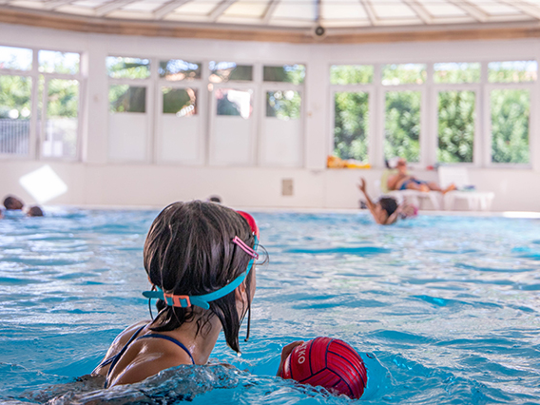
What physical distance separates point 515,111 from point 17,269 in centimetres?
1208

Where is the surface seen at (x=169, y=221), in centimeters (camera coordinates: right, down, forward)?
(-27, 5, 167)

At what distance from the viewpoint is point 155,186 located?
1425 cm

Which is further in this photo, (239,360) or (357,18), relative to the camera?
(357,18)

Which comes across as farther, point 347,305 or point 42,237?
point 42,237

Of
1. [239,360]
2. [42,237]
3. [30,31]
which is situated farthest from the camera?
[30,31]

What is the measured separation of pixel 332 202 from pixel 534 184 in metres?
4.41

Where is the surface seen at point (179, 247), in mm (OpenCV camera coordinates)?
(-239, 119, 1644)

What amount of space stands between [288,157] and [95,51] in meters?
4.98

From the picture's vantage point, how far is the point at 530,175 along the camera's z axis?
13772 mm

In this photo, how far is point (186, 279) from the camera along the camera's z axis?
5.45ft

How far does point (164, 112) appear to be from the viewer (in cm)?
1458

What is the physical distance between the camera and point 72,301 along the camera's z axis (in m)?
4.14

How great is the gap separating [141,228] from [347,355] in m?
7.47

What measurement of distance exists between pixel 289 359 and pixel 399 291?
8.98 feet

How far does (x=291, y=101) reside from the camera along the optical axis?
1486 cm

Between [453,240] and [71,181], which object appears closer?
[453,240]

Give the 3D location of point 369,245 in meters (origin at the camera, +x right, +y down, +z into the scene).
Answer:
(1.20, 0.52, 7.59)

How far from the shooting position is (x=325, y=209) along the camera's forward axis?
536 inches

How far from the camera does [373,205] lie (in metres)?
10.1

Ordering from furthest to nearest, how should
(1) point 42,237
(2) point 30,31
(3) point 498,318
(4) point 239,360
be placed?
(2) point 30,31 → (1) point 42,237 → (3) point 498,318 → (4) point 239,360

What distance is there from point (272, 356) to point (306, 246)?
181 inches

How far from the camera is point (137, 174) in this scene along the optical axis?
14192 millimetres
